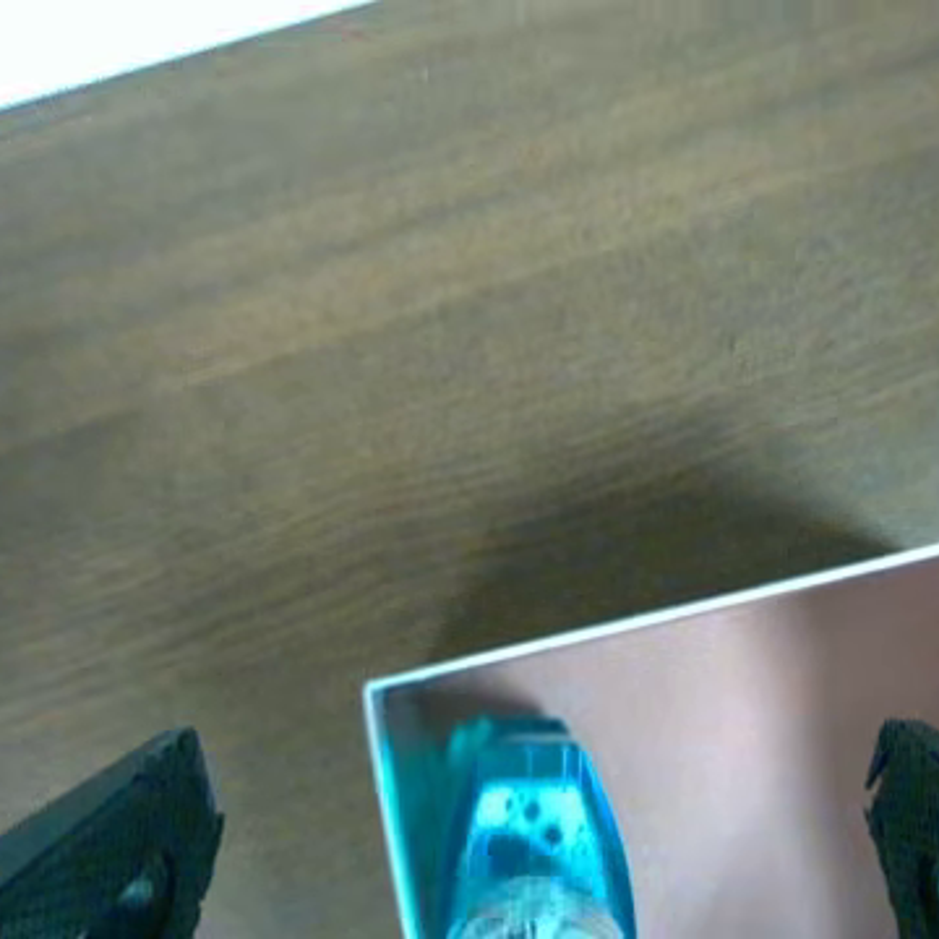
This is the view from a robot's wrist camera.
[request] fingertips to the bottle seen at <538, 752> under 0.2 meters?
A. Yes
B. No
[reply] A.
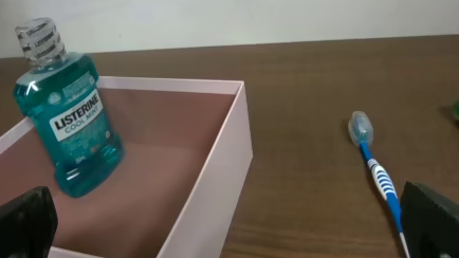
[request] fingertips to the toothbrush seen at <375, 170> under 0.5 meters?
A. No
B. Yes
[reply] B.
